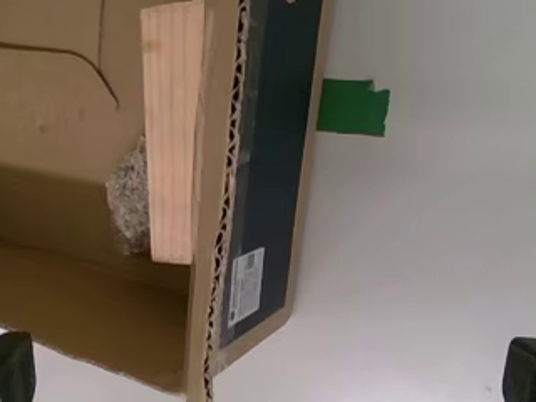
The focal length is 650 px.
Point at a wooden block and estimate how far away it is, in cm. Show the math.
Location: (171, 27)
Edge pixels: (172, 4), (172, 262)
Apparent span = 262 - 4 = 258 px
Physical span ≈ 12.3 cm
Distance = focal length * physical span / apparent span = 650 * 12.3 / 258 = 31.0 cm
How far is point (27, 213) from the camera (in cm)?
42.2
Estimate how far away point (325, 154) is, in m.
0.328
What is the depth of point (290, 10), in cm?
26.9
